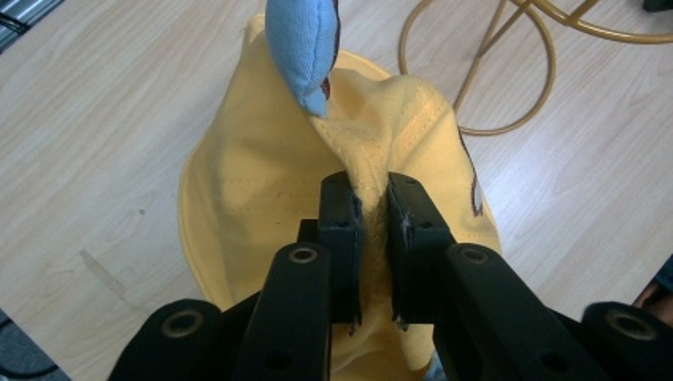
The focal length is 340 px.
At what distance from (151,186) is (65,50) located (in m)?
0.156

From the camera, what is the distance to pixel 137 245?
316mm

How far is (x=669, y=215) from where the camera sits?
0.339 meters

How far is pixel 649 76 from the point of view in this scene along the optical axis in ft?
1.157

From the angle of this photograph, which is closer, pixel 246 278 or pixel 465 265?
pixel 465 265

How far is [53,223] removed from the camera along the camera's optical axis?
1.024 ft

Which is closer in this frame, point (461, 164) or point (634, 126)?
point (461, 164)

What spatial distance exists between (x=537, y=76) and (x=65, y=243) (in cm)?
48.3

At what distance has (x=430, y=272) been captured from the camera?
0.266 ft

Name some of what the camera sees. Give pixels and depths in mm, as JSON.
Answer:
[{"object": "wooden table", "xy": [88, 119], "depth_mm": 322}, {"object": "yellow hat", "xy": [262, 197], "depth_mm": 139}]

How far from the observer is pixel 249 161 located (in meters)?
0.141

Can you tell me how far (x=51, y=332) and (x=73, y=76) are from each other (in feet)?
0.774

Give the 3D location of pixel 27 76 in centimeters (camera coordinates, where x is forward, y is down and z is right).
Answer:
(32.2, -10.7, -29.0)

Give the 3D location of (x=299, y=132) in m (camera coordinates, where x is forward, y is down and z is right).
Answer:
(0.132, -0.022, -0.014)

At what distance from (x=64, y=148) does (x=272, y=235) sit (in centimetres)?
29.8

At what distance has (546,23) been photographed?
353 mm

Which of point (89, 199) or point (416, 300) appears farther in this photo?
point (89, 199)

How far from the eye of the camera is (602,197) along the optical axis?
1.113 feet
